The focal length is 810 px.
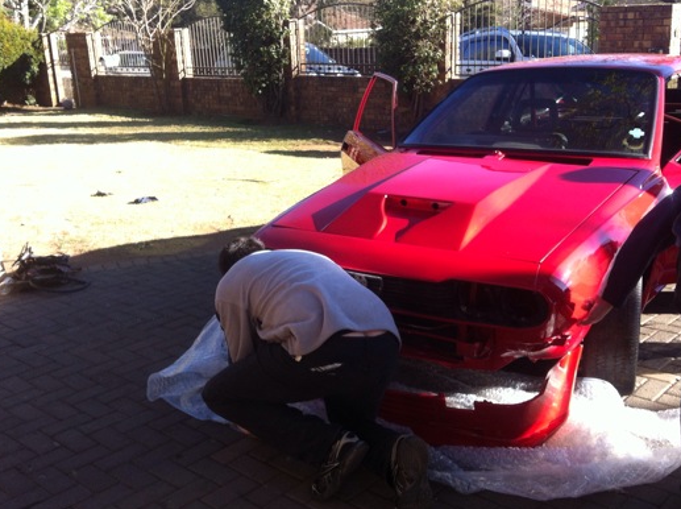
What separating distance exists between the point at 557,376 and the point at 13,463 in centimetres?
257

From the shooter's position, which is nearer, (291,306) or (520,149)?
(291,306)

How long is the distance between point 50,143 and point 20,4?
881 inches

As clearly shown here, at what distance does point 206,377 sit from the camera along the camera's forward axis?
4567 millimetres

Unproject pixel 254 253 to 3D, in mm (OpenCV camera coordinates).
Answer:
(-368, -3, 3486)

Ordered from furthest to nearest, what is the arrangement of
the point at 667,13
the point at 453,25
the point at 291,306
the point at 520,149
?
the point at 453,25, the point at 667,13, the point at 520,149, the point at 291,306

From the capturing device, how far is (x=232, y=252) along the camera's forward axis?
12.0ft

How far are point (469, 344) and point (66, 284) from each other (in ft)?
13.4

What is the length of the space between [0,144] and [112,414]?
12962 millimetres

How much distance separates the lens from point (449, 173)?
4399 mm

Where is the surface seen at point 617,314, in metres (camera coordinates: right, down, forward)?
(1.35, 0.29, 3.96)

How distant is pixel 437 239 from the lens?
371 cm

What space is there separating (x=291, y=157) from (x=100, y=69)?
42.3 ft

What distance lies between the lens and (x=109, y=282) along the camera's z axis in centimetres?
667

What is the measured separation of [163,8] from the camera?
25051 mm

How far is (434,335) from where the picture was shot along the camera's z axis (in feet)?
12.1

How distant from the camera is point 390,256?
12.2 feet

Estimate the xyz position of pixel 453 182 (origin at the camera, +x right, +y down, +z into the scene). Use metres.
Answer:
(0.59, -0.37, 4.20)

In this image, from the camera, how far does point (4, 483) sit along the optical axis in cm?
365

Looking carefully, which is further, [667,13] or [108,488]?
[667,13]

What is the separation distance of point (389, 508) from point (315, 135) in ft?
42.7

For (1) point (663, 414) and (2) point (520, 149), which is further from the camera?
(2) point (520, 149)

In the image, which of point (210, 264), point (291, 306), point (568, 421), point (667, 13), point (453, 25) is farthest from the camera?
point (453, 25)
